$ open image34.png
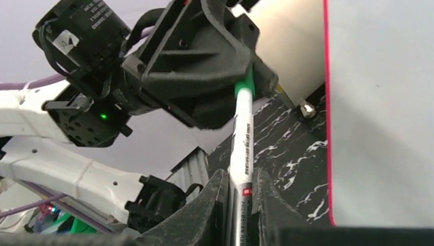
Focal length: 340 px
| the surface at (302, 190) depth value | 49.4 cm |
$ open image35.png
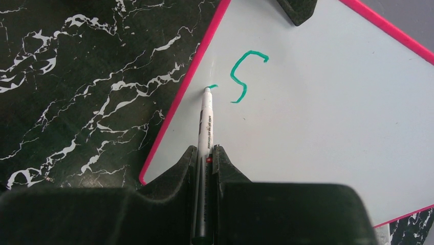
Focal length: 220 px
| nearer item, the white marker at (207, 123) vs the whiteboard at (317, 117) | The white marker |
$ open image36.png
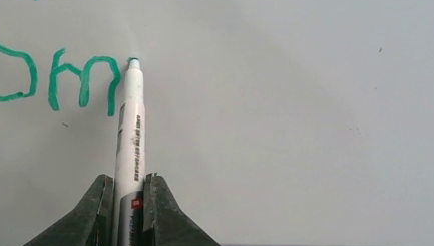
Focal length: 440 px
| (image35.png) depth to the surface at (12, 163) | 27.6 cm |
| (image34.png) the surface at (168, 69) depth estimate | 23.5 cm |
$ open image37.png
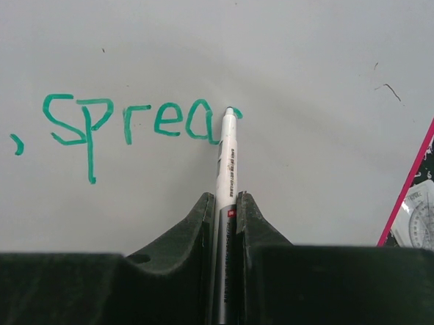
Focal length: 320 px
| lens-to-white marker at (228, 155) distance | 15.8 cm |
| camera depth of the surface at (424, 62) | 18.2 cm |
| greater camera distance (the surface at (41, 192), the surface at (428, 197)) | The surface at (428, 197) |
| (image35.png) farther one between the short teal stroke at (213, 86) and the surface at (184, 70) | The surface at (184, 70) |
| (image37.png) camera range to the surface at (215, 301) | 9.8 cm |
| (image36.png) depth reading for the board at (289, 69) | 20.9 cm |
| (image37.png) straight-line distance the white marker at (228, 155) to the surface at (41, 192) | 13.4 cm |
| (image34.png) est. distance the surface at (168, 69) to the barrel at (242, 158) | 11.3 cm |
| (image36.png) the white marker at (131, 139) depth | 15.0 cm |
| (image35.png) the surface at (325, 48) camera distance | 16.5 cm |
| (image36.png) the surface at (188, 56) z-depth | 19.4 cm |
